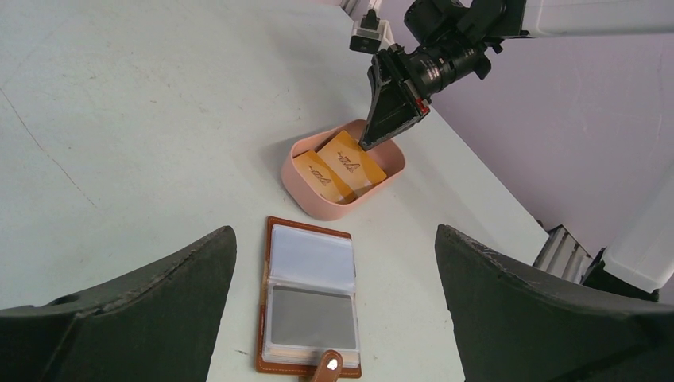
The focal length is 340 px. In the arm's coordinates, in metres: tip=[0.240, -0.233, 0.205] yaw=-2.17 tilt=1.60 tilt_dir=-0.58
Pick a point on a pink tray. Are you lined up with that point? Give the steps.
Pink tray: pixel (323, 210)
Going straight down, the gripper lands at: (226, 354)
Offset right in the picture: about 0.073 m
Offset up in the picture: about 0.160 m
Picture right, in the arm's axes = (cos(yaw), sin(yaw)) = (cos(-2.17), sin(-2.17)) = (-0.564, -0.826)
Picture up, in the arm's axes = (-sin(yaw), cos(yaw)) = (0.826, -0.564)
Move = offset right * picture right + offset up * picture up = 0.073 * (-0.564, -0.826) + 0.160 * (0.826, -0.564) = (0.091, -0.151) m
Target = tip + move = (0.240, -0.233) + (0.091, -0.151) = (0.331, -0.384) m
Length of the move = sqrt(0.091^2 + (-0.151)^2) = 0.176 m
Lined up (within 0.02 m)? 0.176 >= 0.02, so no
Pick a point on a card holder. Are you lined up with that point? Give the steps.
Card holder: pixel (307, 290)
Going straight down, the gripper lands at: (226, 354)
Offset right in the picture: about 0.065 m
Offset up in the picture: about 0.066 m
Picture right, in the arm's axes = (cos(yaw), sin(yaw)) = (cos(-2.17), sin(-2.17)) = (-0.564, -0.826)
Picture up, in the arm's axes = (-sin(yaw), cos(yaw)) = (0.826, -0.564)
Move = offset right * picture right + offset up * picture up = 0.065 * (-0.564, -0.826) + 0.066 * (0.826, -0.564) = (0.018, -0.091) m
Target = tip + move = (0.240, -0.233) + (0.018, -0.091) = (0.258, -0.324) m
Length of the move = sqrt(0.018^2 + (-0.091)^2) = 0.093 m
Lined up (within 0.02 m)? 0.093 >= 0.02, so no
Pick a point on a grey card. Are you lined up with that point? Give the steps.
Grey card: pixel (312, 314)
Going straight down, the gripper lands at: (226, 354)
Offset right in the picture: about 0.071 m
Offset up in the picture: about 0.042 m
Picture right, in the arm's axes = (cos(yaw), sin(yaw)) = (cos(-2.17), sin(-2.17)) = (-0.564, -0.826)
Picture up, in the arm's axes = (-sin(yaw), cos(yaw)) = (0.826, -0.564)
Move = offset right * picture right + offset up * picture up = 0.071 * (-0.564, -0.826) + 0.042 * (0.826, -0.564) = (-0.005, -0.082) m
Target = tip + move = (0.240, -0.233) + (-0.005, -0.082) = (0.235, -0.315) m
Length of the move = sqrt((-0.005)^2 + (-0.082)^2) = 0.082 m
Lined up (within 0.02 m)? 0.082 >= 0.02, so no
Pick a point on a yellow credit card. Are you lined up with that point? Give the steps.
Yellow credit card: pixel (342, 154)
Going straight down, the gripper lands at: (226, 354)
Offset right in the picture: about 0.090 m
Offset up in the picture: about 0.247 m
Picture right, in the arm's axes = (cos(yaw), sin(yaw)) = (cos(-2.17), sin(-2.17)) = (-0.564, -0.826)
Picture up, in the arm's axes = (-sin(yaw), cos(yaw)) = (0.826, -0.564)
Move = offset right * picture right + offset up * picture up = 0.090 * (-0.564, -0.826) + 0.247 * (0.826, -0.564) = (0.153, -0.214) m
Target = tip + move = (0.240, -0.233) + (0.153, -0.214) = (0.393, -0.447) m
Length of the move = sqrt(0.153^2 + (-0.214)^2) = 0.263 m
Lined up (within 0.02 m)? 0.263 >= 0.02, so no
